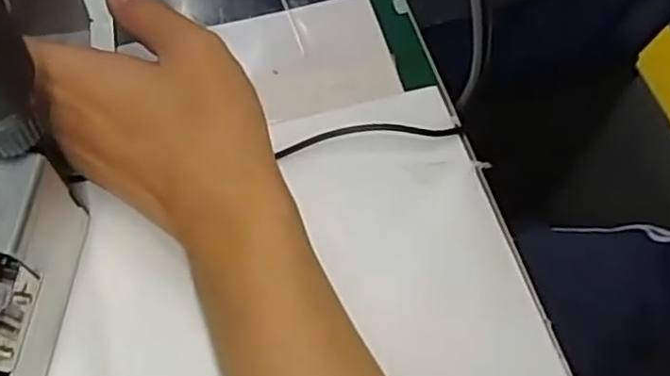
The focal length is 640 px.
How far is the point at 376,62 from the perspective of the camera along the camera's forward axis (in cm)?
34.1

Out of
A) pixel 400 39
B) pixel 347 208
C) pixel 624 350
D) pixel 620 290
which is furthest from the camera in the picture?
pixel 620 290

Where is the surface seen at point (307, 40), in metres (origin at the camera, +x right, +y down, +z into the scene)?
(-0.015, -0.080, 0.345)

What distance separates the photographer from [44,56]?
234mm

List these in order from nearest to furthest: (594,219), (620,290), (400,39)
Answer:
(400,39) → (620,290) → (594,219)

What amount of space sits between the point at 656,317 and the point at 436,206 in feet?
0.64

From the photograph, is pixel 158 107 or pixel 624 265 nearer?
pixel 158 107

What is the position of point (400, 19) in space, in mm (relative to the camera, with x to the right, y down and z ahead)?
(35, -93, 356)

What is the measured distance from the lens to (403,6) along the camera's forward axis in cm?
35.8

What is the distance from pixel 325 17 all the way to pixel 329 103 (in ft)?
0.18

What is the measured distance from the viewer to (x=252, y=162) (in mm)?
251

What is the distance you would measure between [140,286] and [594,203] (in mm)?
883

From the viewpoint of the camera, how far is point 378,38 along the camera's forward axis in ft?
1.14

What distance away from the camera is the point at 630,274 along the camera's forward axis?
46.4 centimetres

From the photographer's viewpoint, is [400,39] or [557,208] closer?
[400,39]

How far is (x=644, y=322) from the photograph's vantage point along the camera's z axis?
424 millimetres

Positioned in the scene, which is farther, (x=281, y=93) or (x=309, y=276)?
(x=281, y=93)

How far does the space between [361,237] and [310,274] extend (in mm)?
67

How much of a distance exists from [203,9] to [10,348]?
20.6 cm

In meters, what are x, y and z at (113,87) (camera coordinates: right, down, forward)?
(-0.086, -0.039, 0.236)

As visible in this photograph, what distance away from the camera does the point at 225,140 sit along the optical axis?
248 millimetres

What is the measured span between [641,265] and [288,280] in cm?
32.0

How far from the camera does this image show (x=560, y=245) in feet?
1.60
